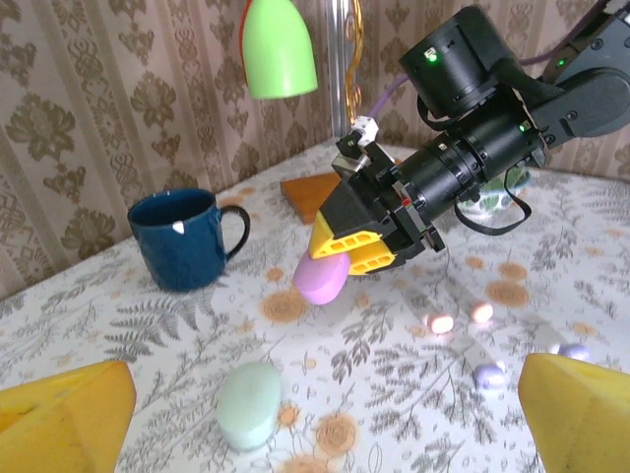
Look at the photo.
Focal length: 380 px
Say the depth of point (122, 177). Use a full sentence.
The distance between the lens and point (122, 177) is 51.0 cm.
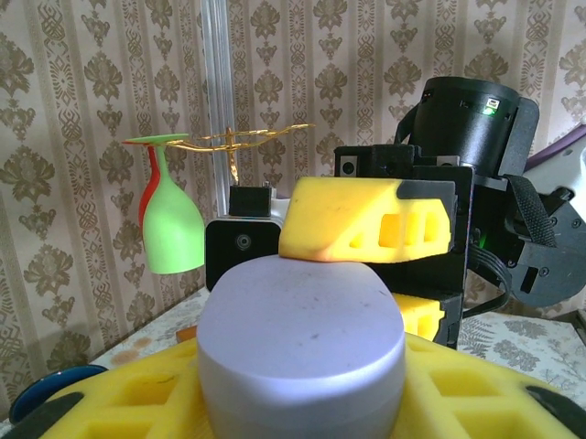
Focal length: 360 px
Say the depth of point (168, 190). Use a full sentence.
The distance between the lens and point (168, 190) is 44.7 cm.
